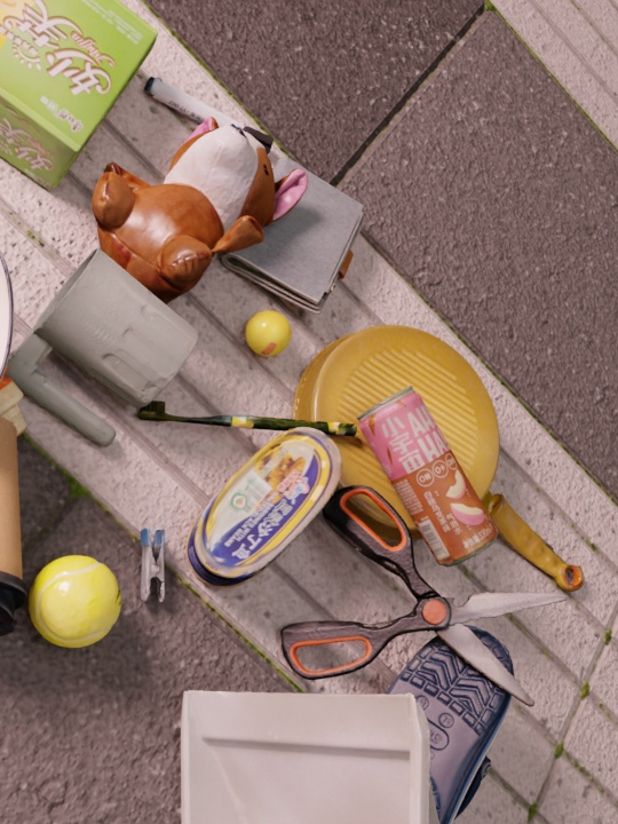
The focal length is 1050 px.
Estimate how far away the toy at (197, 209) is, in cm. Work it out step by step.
Edge pixels: (100, 250), (273, 171)
Physical size ≈ 15.8 cm
Apparent size = √((273 − 100)² + (250 − 171)²) = 190 px
Distance = focal length × physical size / apparent size = 1050 × 15.8 / 190 = 87.3 cm
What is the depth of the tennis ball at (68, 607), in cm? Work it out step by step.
Edge pixels: (74, 554), (74, 648)
Physical size ≈ 6.7 cm
Apparent size = 648 − 554 = 94 px
Distance = focal length × physical size / apparent size = 1050 × 6.7 / 94 = 74.8 cm
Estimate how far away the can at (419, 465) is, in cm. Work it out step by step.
Edge pixels: (382, 401), (472, 555)
Physical size ≈ 15.0 cm
Apparent size = √((472 − 382)² + (555 − 401)²) = 178 px
Distance = focal length × physical size / apparent size = 1050 × 15.0 / 178 = 88.5 cm
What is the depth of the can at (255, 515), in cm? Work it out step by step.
Edge pixels: (198, 575), (333, 440)
Physical size ≈ 15.2 cm
Apparent size = √((333 − 198)² + (575 − 440)²) = 191 px
Distance = focal length × physical size / apparent size = 1050 × 15.2 / 191 = 83.6 cm
